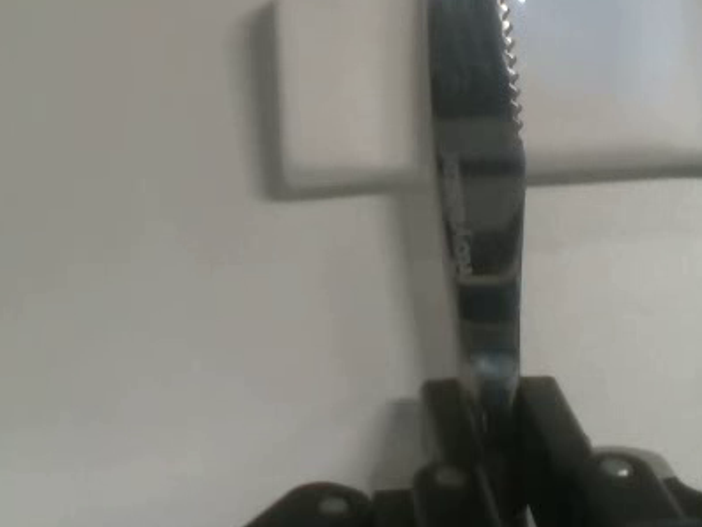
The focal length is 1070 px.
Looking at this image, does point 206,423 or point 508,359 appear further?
point 206,423

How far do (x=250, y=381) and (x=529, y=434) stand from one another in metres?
0.072

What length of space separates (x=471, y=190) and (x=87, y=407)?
0.098 m

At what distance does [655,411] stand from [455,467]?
0.085 m

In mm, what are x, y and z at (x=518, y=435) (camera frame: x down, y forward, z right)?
(28, 173, 27)

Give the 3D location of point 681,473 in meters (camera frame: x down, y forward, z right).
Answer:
(0.041, 0.213, 0.064)

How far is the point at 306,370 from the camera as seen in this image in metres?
0.219

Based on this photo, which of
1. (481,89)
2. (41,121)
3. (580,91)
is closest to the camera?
(481,89)

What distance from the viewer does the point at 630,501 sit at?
131 millimetres

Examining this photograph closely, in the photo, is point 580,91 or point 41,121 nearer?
point 580,91

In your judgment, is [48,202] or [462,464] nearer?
[462,464]

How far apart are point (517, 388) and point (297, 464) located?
58mm

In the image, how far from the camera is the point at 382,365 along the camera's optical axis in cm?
21.9

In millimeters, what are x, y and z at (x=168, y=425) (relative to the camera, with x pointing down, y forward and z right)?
(33, 219, -38)

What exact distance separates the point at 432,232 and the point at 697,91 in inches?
2.25

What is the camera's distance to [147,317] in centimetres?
22.2

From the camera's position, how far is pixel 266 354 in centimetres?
22.0

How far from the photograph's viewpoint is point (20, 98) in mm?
230

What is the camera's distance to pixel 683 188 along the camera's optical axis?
0.220 meters

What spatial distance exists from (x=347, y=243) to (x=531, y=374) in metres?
0.046

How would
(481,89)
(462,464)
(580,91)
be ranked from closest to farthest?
(462,464) → (481,89) → (580,91)

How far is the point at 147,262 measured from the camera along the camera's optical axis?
0.734ft

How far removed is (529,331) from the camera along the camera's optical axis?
21.8 cm
